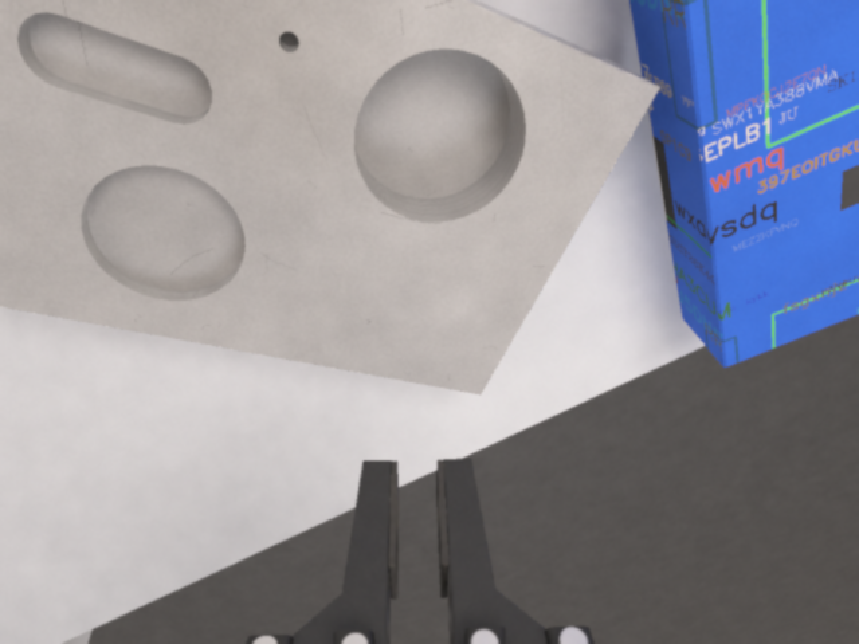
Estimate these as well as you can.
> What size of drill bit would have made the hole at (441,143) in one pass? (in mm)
47
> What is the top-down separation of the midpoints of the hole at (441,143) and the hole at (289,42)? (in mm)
44
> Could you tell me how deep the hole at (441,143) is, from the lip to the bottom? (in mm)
16
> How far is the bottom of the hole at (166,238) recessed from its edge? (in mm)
5
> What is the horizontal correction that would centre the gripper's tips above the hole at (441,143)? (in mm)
58
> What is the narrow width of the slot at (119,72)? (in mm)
16
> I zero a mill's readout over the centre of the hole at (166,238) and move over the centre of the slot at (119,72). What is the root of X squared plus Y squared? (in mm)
43
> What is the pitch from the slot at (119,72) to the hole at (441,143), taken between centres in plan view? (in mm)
78
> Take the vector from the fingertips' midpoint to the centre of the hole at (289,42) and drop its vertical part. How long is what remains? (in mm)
84
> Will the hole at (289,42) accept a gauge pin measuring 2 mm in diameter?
yes
